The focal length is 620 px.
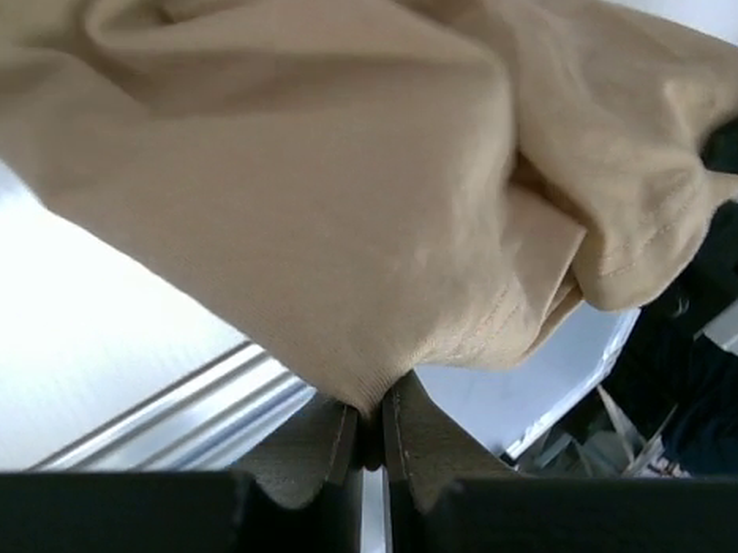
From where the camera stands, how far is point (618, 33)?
196mm

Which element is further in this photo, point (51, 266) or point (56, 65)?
point (51, 266)

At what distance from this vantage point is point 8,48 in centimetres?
16.8

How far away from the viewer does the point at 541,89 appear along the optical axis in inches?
7.18

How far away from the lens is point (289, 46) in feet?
0.56

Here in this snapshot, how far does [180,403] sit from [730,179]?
267 millimetres

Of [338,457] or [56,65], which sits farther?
[56,65]

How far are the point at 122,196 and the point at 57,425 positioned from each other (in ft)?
0.56

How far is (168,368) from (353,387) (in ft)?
0.70

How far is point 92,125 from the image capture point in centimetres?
16.3

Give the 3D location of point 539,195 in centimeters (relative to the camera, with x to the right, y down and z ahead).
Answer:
(5.5, -2.6, 20.0)

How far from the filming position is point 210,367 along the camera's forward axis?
12.64 inches

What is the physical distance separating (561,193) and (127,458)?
0.827 ft

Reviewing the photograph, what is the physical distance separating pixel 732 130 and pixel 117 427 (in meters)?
0.29

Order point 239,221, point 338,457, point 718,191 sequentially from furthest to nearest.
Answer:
point 718,191
point 239,221
point 338,457

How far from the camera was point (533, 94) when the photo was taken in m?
0.18

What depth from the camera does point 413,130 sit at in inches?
6.27

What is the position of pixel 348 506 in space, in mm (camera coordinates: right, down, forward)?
(-3, 30, 81)

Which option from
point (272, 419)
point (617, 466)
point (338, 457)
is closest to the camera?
point (338, 457)

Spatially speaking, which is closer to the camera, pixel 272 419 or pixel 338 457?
pixel 338 457

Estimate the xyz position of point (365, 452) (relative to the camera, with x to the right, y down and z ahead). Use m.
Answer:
(-0.001, 0.032, 0.112)

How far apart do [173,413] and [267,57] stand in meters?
0.21

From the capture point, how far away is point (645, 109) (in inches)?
7.51
